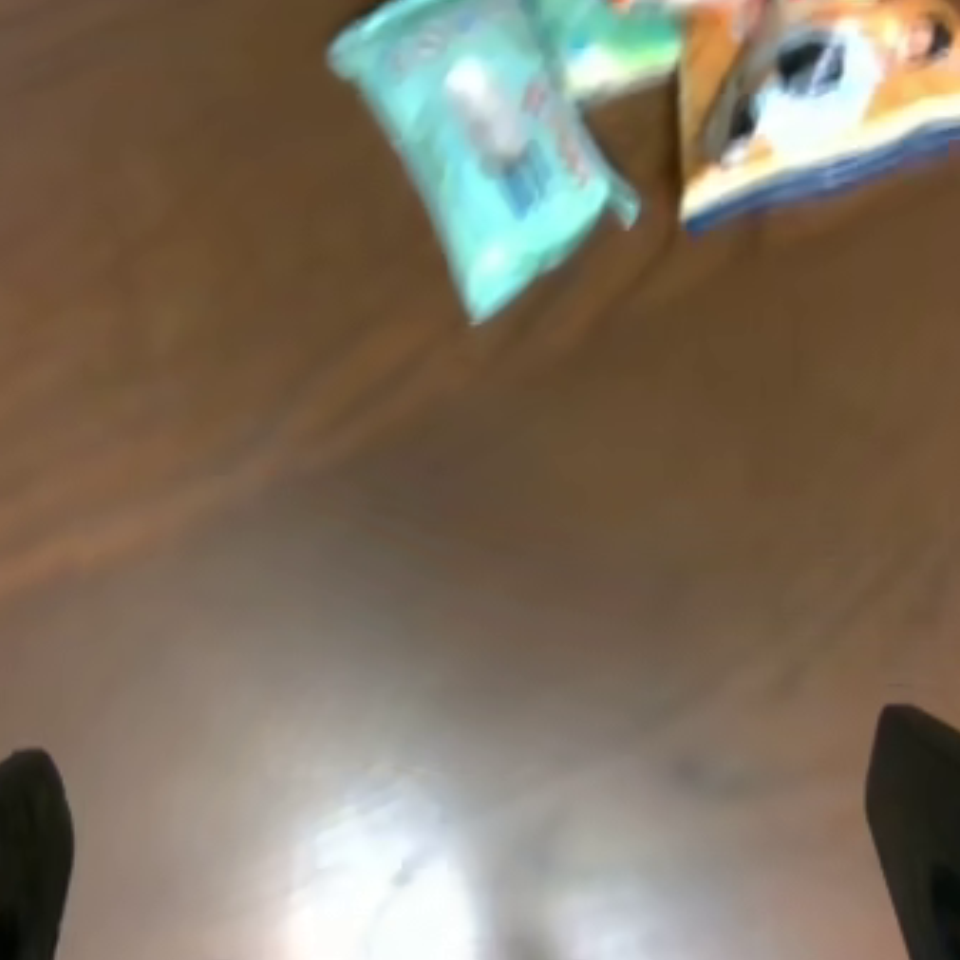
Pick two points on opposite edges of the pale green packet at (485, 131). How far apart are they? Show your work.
Real size ≈ 6.5 cm
Edges: (410, 173), (557, 92)
Size in pixels = √((557 - 410)² + (173 - 92)²) = 168 px
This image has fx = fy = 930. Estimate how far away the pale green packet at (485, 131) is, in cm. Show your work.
Depth = focal length · real size / size in pixels = 930 · 6.5 / 168 = 36.0 cm
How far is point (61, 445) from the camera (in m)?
0.392
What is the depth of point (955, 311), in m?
0.396
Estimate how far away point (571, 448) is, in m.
0.396
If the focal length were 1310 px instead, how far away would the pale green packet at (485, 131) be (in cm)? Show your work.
Depth = focal length · real size / size in pixels = 1310 · 6.5 / 168 = 50.7 cm
